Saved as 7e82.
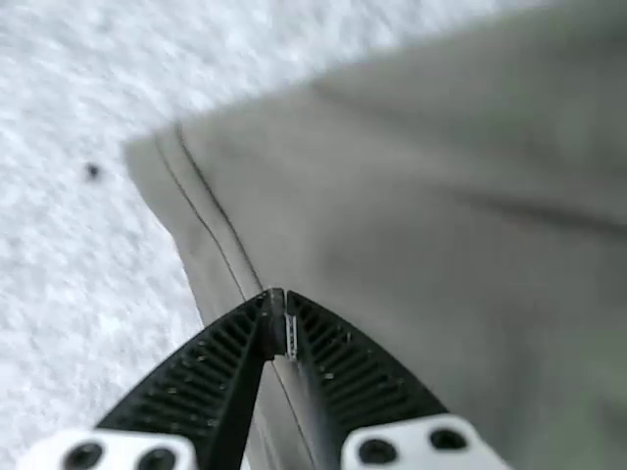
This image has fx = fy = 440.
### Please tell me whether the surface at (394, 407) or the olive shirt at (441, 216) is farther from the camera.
The olive shirt at (441, 216)

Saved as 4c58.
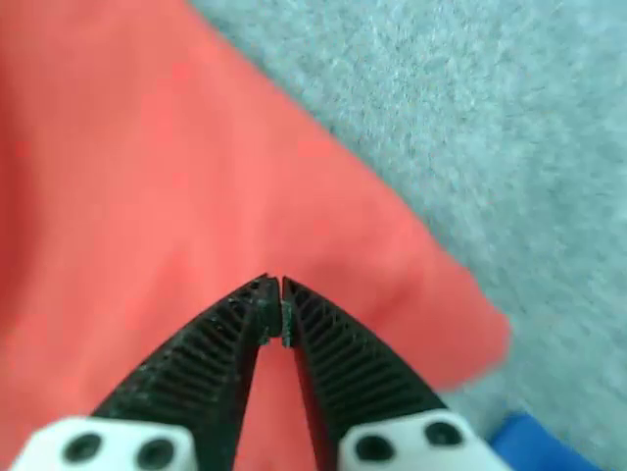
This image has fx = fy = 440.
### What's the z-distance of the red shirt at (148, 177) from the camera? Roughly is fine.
About 163 mm

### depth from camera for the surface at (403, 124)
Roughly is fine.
About 172 mm

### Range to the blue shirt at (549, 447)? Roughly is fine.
About 185 mm

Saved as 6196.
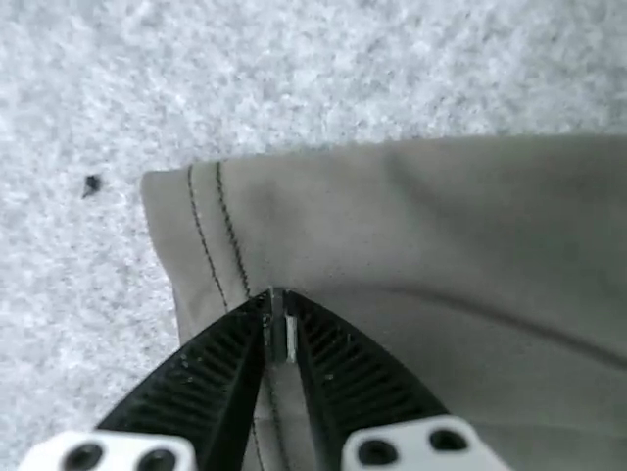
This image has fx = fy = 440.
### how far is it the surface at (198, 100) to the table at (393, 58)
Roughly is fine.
About 49 mm

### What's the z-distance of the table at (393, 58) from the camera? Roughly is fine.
About 107 mm

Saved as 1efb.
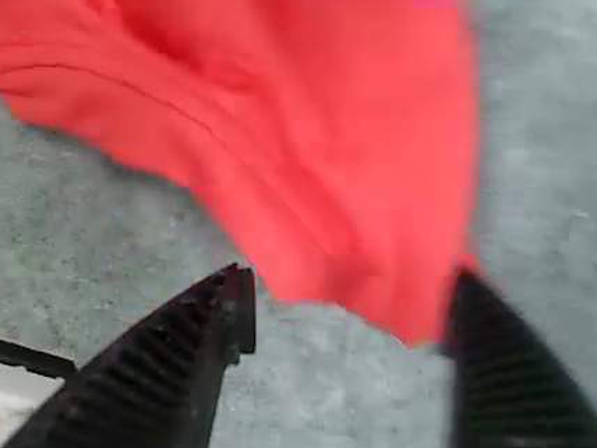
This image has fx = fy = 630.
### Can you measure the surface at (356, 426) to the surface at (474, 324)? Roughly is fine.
About 163 mm

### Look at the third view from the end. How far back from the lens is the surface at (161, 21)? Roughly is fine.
About 158 mm

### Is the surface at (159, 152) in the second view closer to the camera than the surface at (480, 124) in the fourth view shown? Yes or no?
Yes

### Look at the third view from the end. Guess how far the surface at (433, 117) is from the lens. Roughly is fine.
About 173 mm

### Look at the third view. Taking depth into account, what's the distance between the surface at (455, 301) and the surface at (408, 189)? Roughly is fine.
About 32 mm

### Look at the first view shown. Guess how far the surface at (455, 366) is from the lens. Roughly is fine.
About 134 mm

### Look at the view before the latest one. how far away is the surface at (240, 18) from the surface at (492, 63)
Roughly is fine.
About 61 mm

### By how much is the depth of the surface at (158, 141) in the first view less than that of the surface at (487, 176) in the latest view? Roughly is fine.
62 mm

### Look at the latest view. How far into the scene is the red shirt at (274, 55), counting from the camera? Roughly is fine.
About 179 mm

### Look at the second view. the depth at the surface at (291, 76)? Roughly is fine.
About 165 mm

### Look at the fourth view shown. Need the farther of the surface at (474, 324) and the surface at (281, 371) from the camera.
The surface at (281, 371)

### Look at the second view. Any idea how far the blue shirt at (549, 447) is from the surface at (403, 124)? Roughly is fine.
About 146 mm

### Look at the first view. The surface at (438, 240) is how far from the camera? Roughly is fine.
About 131 mm

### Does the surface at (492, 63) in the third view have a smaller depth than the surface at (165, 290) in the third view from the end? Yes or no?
Yes

